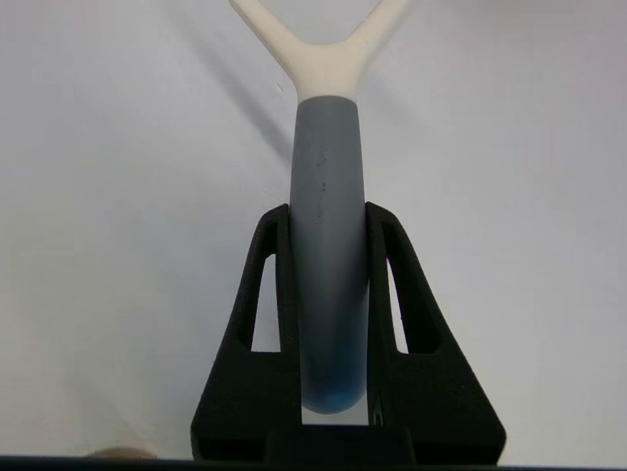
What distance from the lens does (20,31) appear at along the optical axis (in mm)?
230

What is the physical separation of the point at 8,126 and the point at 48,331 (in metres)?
0.114

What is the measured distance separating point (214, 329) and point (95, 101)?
0.138m

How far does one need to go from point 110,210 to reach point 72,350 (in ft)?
0.220

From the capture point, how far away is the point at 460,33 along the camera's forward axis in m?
0.228

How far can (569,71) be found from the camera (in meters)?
0.222

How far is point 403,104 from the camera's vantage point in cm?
21.6

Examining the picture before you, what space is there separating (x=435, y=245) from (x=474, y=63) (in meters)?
0.101

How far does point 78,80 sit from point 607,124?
27.1 cm

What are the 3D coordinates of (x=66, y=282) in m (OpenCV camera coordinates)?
(-0.116, 0.022, 0.189)

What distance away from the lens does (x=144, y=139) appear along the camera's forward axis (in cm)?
21.1

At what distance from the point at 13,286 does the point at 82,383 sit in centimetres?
5.9

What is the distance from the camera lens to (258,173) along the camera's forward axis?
206 millimetres

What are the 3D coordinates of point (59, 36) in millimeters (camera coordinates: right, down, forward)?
(-145, -113, 229)

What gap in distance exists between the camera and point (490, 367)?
0.181 m

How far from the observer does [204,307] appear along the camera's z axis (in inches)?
7.35

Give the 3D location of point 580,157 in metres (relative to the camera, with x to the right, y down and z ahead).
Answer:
(0.126, -0.037, 0.208)

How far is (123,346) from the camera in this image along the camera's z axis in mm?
182
